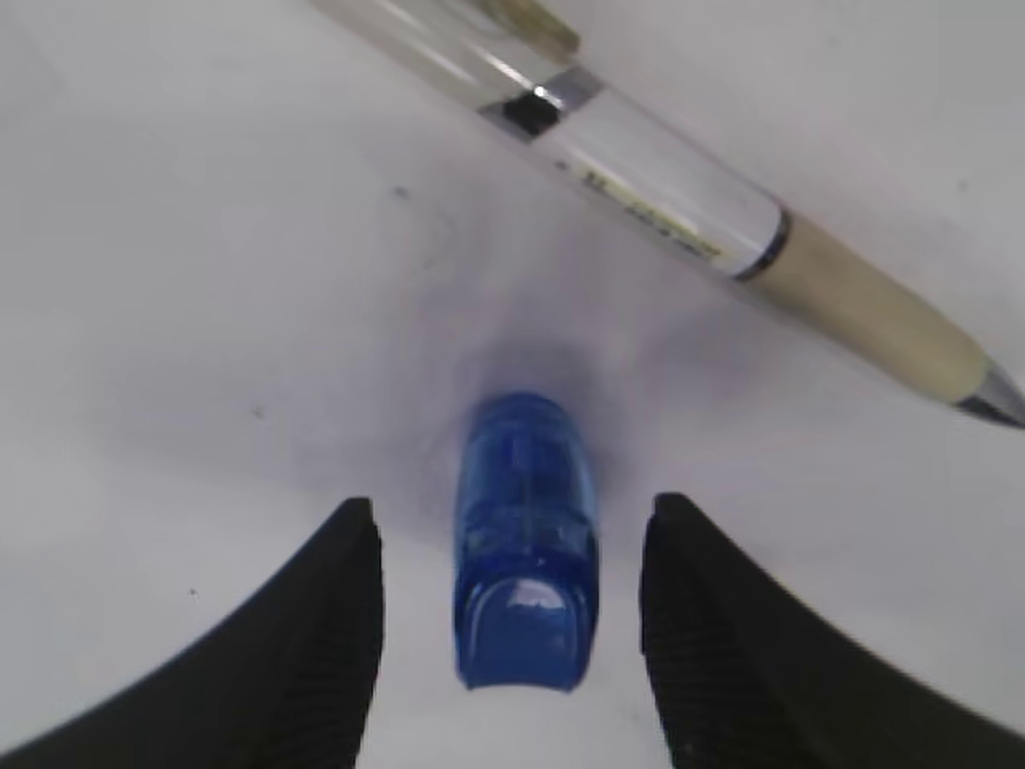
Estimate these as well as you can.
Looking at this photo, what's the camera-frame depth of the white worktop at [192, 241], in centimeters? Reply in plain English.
From where the picture was taken, the white worktop at [192, 241] is about 11.5 centimeters away.
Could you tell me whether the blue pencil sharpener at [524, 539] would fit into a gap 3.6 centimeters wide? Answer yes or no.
Yes
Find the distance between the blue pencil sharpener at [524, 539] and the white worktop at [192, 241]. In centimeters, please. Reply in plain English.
In the real scene, the blue pencil sharpener at [524, 539] and the white worktop at [192, 241] are separated by 6.4 centimeters, point to point.
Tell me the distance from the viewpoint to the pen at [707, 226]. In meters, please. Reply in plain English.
The distance from the camera to the pen at [707, 226] is 0.104 meters.
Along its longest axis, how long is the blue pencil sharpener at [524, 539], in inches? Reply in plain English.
The maximum extent of the blue pencil sharpener at [524, 539] is roughly 1.7 inches.
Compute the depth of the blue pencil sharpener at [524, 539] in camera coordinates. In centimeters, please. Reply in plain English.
The blue pencil sharpener at [524, 539] has a depth from the camera of 9.9 centimeters.
